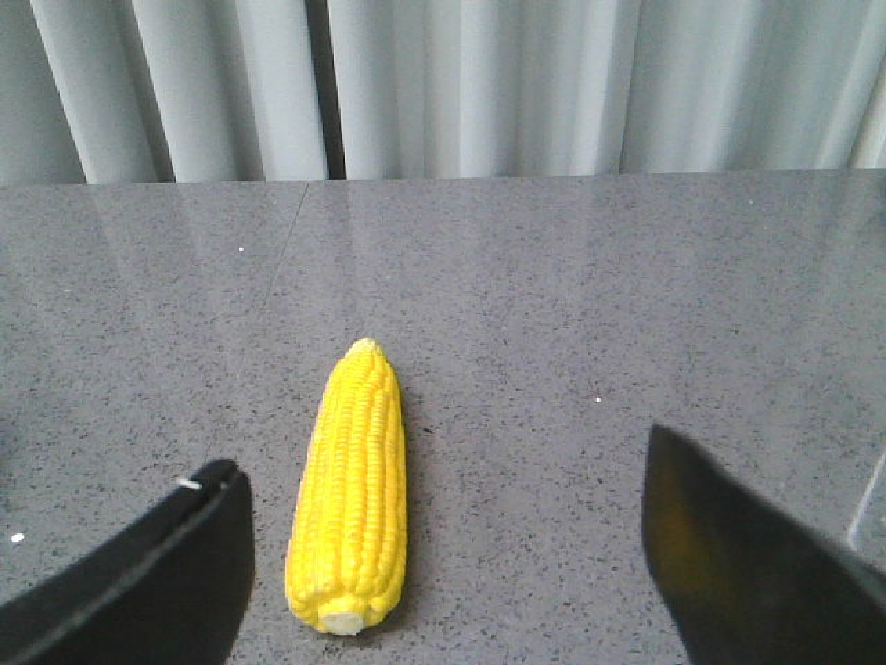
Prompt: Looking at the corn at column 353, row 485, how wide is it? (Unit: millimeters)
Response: roughly 49 mm

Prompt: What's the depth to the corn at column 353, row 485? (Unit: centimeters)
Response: roughly 30.3 cm

